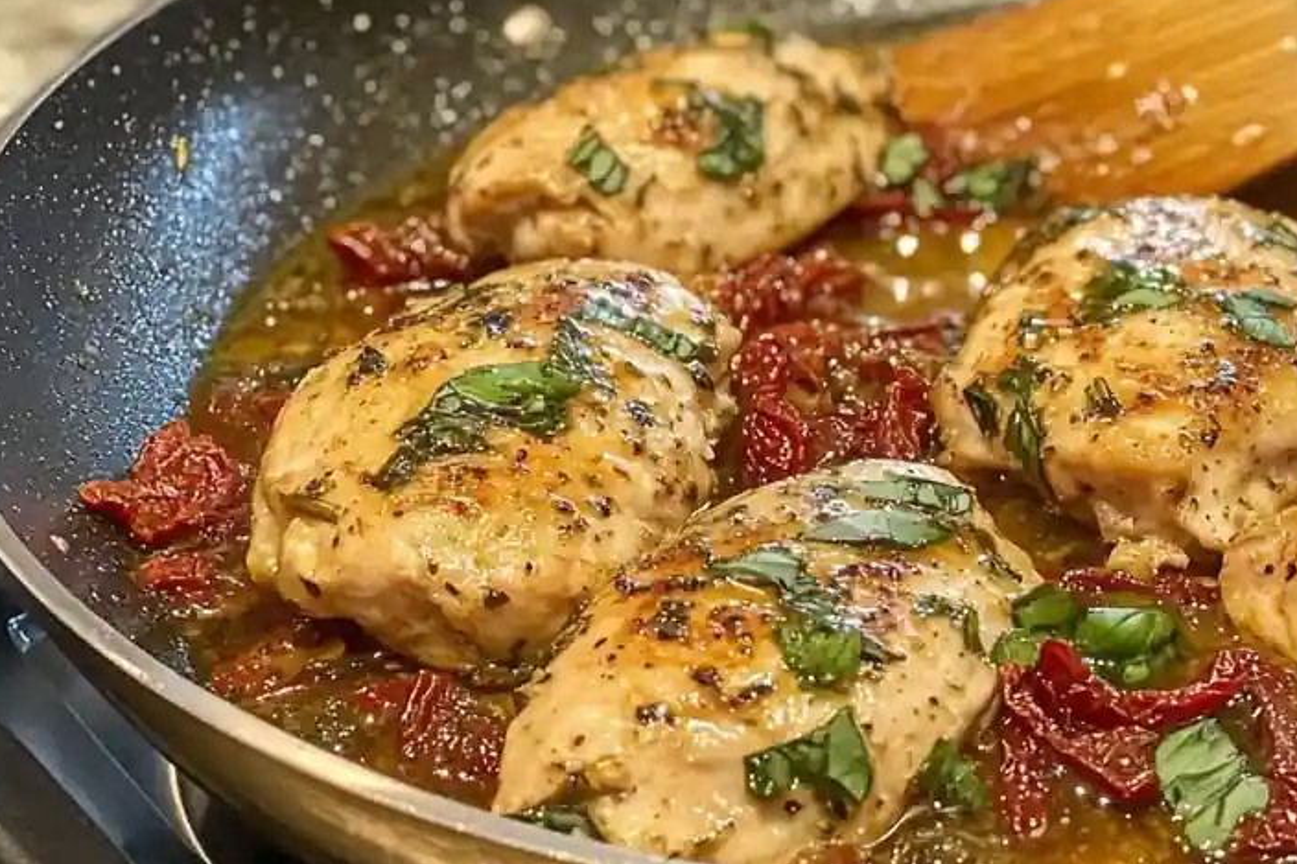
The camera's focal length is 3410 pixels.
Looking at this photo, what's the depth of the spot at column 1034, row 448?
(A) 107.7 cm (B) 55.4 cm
(B) 55.4 cm
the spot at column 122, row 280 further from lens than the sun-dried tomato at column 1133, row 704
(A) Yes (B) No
(A) Yes
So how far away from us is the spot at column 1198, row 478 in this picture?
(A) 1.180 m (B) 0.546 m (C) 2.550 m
(B) 0.546 m
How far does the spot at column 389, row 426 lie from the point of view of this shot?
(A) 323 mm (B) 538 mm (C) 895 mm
(B) 538 mm
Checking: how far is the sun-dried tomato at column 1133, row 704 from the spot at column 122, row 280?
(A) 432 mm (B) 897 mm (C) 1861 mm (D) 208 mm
(D) 208 mm
